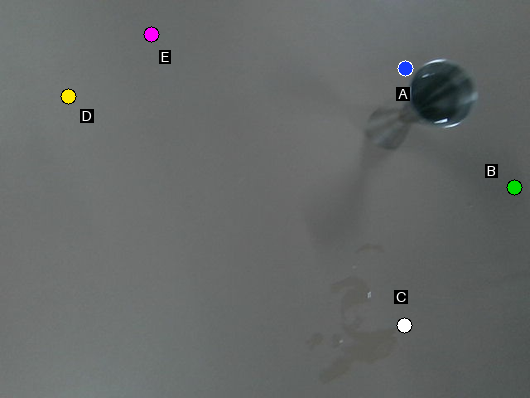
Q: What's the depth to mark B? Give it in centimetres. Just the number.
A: 38.1
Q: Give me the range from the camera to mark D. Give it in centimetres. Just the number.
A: 36.8
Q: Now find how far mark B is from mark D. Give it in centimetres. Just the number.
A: 44.4
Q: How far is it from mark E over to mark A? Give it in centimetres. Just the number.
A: 25.0
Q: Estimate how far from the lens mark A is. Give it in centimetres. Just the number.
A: 37.9
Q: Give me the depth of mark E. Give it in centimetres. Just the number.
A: 37.1
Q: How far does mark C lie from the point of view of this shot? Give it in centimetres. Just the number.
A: 37.5
